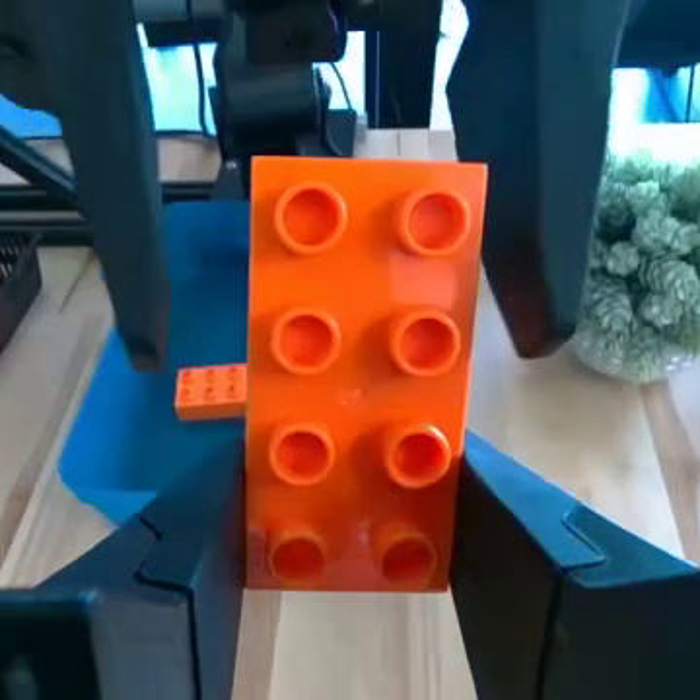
Input: Using a camera frame where z increases straight out from the lens, is the z value of the orange studded block near x=366, y=224 larger than that of the fuzzy green plant?
Output: No
Input: If a person has spotted the orange studded block near x=366, y=224, is looking rightward in the picture the right advice for finding the fuzzy green plant?
Output: Yes
Input: If a hand at the photo's centre reaches for the fuzzy green plant, does it go right or left?
Output: Right
Input: Does the orange studded block near x=366, y=224 fail to be farther from the camera than the fuzzy green plant?
Output: Yes
